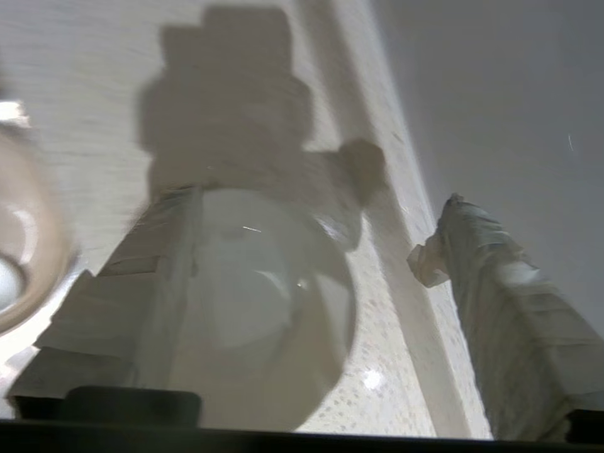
<question>the spot at (338, 343) further from lens than the spot at (89, 36)</question>
<answer>Yes</answer>
<question>the spot at (131, 172) further from lens than the spot at (392, 413)</question>
<answer>No</answer>
<question>the spot at (65, 73) further from lens than the spot at (373, 307)</question>
<answer>No</answer>
<question>What distance is the spot at (2, 175) from the camera at? Reply in plain English.</question>
<answer>The camera is separated from the spot at (2, 175) by 36.3 cm.</answer>
<question>What is the direct line distance between the spot at (89, 36) and the spot at (392, 413)? Reply in plain English.</question>
<answer>distance from the spot at (89, 36) to the spot at (392, 413) is roughly 30.0 cm</answer>
